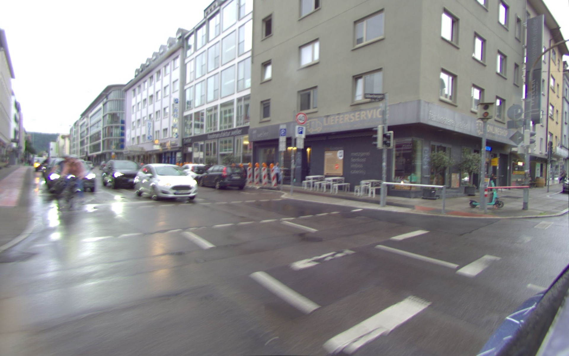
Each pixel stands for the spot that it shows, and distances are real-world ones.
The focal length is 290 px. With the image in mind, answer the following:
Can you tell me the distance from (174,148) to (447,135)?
1212 inches

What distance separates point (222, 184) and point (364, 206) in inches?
358

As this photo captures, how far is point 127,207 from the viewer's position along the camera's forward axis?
1005cm

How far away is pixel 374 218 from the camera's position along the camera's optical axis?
9.09 metres

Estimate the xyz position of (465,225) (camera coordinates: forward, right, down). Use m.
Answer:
(8.08, 5.07, 1.35)

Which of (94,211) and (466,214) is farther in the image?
(466,214)

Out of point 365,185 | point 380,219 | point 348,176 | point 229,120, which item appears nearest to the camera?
point 380,219

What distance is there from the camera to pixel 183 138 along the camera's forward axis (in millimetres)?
36092

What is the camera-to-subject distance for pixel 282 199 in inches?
543

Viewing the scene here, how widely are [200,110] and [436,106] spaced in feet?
81.7

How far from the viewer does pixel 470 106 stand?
54.7 ft

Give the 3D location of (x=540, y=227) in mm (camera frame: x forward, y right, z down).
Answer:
(8173, 7234, 1416)

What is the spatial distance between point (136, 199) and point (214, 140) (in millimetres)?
17289

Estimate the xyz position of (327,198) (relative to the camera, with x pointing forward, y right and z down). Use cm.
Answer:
(1402, 221, 109)

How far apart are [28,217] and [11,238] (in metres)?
2.57

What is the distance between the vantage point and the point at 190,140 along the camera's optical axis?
113 feet

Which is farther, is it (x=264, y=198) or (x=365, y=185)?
(x=365, y=185)

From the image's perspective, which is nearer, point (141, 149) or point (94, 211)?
point (94, 211)

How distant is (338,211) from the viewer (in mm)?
10146

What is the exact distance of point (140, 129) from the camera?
49.2 m

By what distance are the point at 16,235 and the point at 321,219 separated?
705 centimetres

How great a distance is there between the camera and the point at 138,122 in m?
51.1

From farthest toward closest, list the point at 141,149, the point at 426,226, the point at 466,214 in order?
1. the point at 141,149
2. the point at 466,214
3. the point at 426,226
